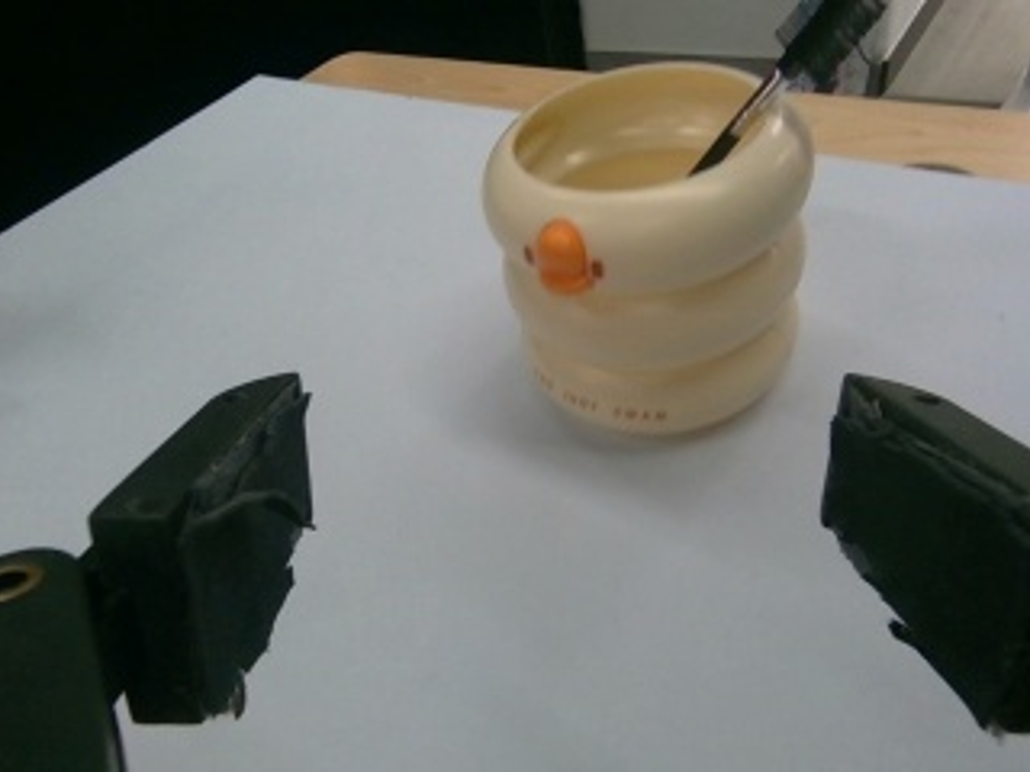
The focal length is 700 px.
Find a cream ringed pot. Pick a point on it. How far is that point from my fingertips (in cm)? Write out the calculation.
Where the fingertips would meet: at (556, 426), depth ≈ 11.2 cm
Cream ringed pot: at (655, 246), depth ≈ 18.9 cm
Ahead = object depth - fingertip depth = 18.9 - 11.2 = 7.7 cm
Right of the fingertips ≈ 3.3 cm
Down from the fingertips ≈ -4.4 cm
Total distance = √(ahead² + right² + down²) = √(7.7² + 3.3² + (-4.4)²) = 9.5 cm
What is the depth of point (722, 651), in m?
0.20
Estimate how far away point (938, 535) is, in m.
0.08
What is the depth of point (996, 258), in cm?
27.7
